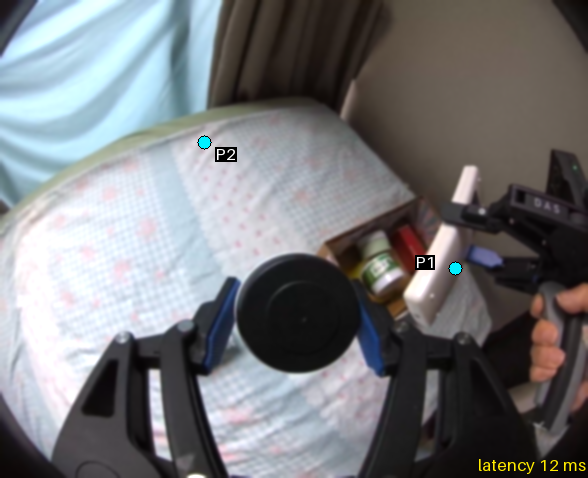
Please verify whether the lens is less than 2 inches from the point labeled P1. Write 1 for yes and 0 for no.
0
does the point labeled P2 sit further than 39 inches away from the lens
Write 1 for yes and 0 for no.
0
